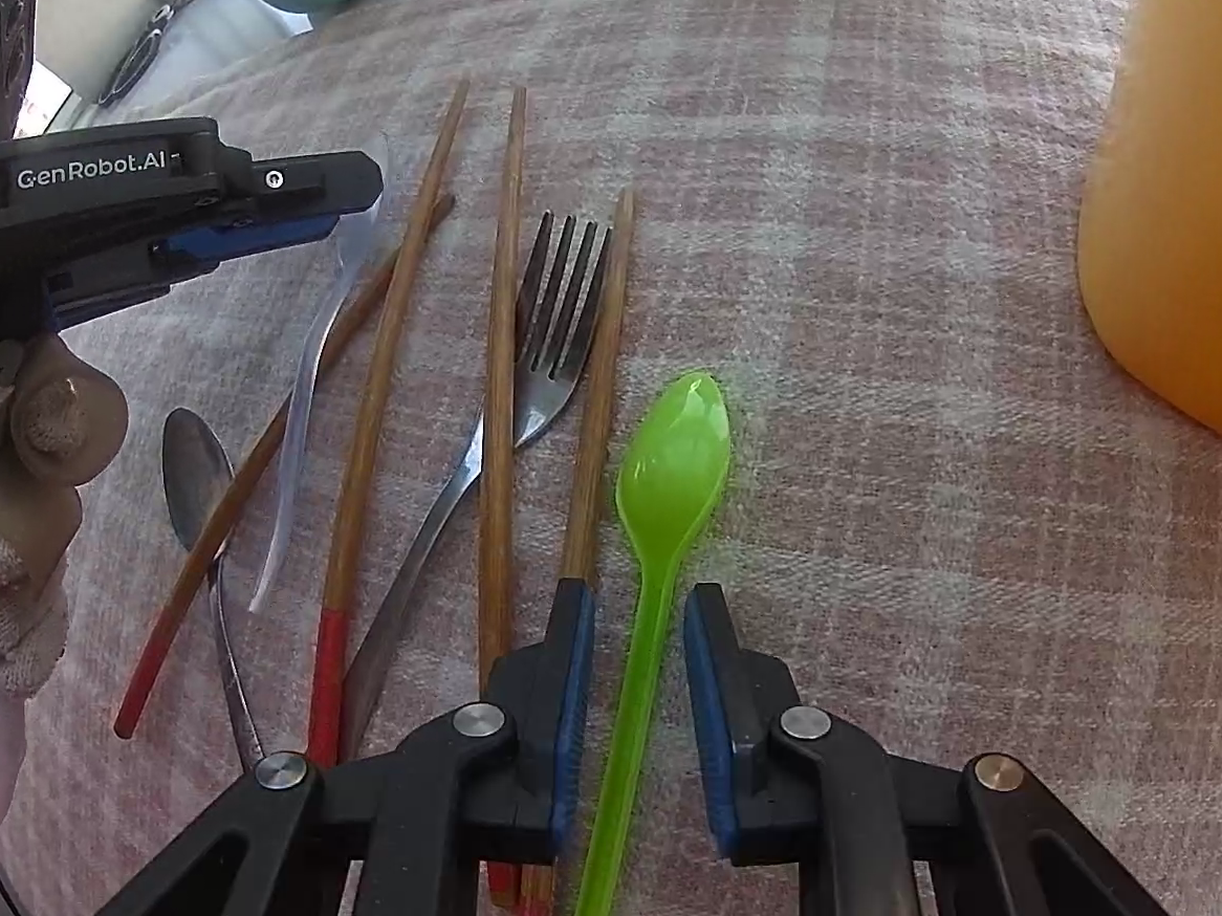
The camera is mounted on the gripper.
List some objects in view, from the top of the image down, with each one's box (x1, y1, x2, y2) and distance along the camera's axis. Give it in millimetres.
- wooden chopstick: [307, 79, 468, 768], 157 mm
- wooden chopstick: [478, 86, 527, 694], 141 mm
- wooden chopstick: [113, 195, 454, 739], 169 mm
- metal fork: [340, 212, 611, 760], 159 mm
- metal spoon: [161, 408, 265, 771], 173 mm

